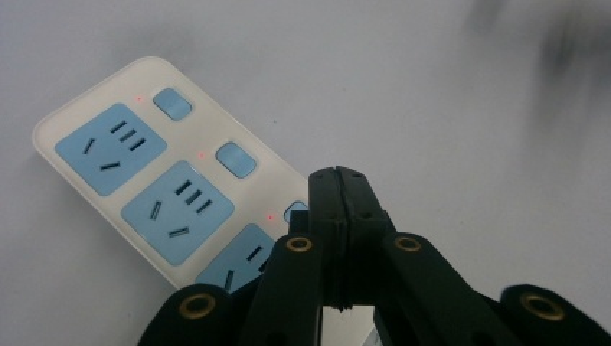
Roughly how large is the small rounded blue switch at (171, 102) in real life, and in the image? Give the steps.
Real size ≈ 1.7 cm
Edge pixels: (161, 92), (185, 116)
Size in the image = sqrt((185 - 161)^2 + (116 - 92)^2) = 34 px
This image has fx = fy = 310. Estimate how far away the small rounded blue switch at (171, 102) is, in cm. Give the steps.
Distance from the camera = focal length * real size / size in the image = 310 * 1.7 / 34 = 15.5 cm
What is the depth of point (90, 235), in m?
0.147
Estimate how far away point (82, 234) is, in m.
0.147
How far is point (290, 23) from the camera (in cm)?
21.9
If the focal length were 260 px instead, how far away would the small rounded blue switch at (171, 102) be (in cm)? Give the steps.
Distance from the camera = focal length * real size / size in the image = 260 * 1.7 / 34 = 13.0 cm
